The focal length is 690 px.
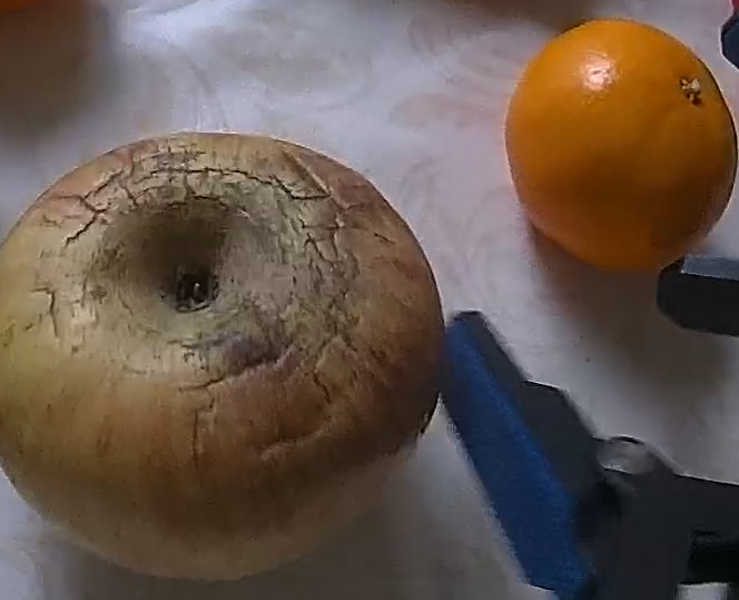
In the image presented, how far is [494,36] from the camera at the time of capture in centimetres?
18.5

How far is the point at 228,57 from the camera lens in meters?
0.163

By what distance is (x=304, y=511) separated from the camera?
85 millimetres

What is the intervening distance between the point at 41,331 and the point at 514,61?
15.0 centimetres

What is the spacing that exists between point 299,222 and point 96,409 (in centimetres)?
3.6

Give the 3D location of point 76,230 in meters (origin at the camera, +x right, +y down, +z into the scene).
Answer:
(-0.039, -0.009, 0.087)

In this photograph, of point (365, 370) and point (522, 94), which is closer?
point (365, 370)

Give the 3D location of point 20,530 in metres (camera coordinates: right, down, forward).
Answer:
(-0.065, 0.050, 0.119)

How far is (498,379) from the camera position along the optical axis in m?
0.100

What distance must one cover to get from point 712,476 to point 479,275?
84 millimetres

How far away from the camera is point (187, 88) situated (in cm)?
15.7

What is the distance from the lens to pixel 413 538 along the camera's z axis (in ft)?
0.455

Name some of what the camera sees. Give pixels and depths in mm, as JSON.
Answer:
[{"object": "orange", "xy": [621, 141], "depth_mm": 130}, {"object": "wrinkled yellow-red apple", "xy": [207, 356], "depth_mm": 81}]

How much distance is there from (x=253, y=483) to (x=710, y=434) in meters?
0.132

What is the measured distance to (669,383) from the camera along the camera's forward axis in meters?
0.163

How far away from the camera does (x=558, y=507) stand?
0.080 meters

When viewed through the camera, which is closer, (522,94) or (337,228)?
(337,228)

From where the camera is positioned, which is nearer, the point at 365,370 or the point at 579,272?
the point at 365,370
